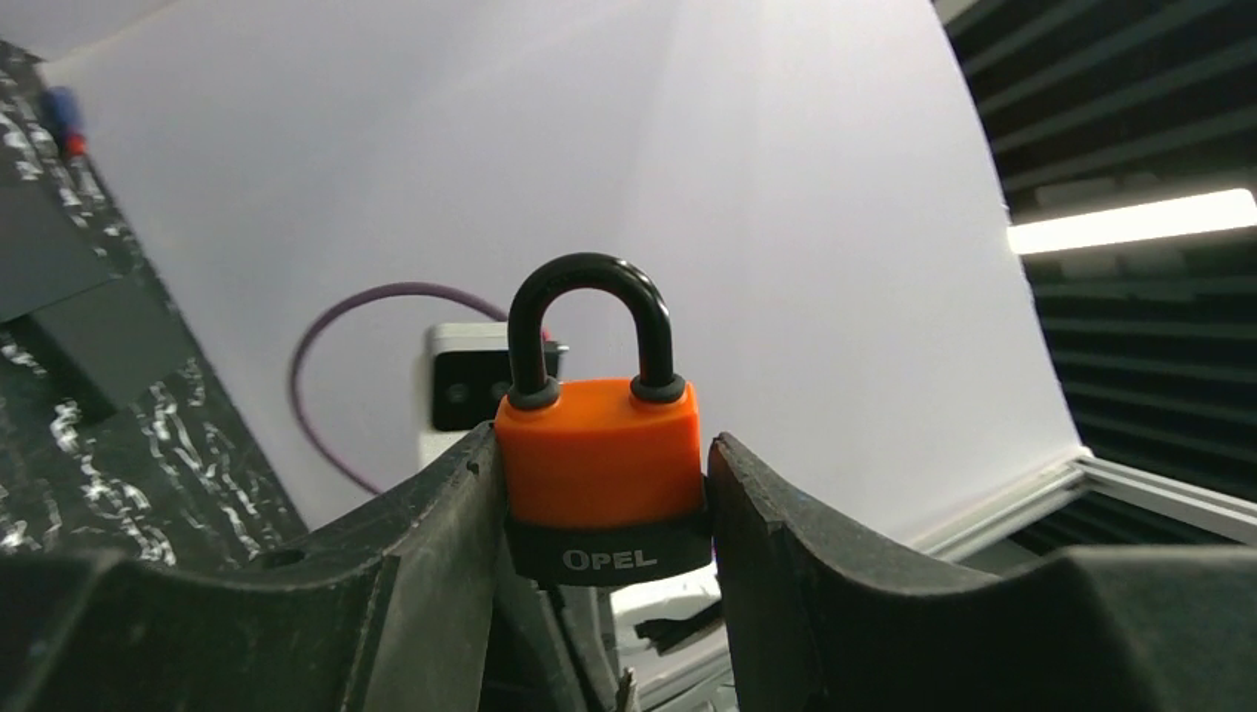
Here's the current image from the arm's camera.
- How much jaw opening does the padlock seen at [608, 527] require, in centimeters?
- 4.0 cm.
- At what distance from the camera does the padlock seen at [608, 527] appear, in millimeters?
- 126 mm.
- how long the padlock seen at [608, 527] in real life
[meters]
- 0.066 m.
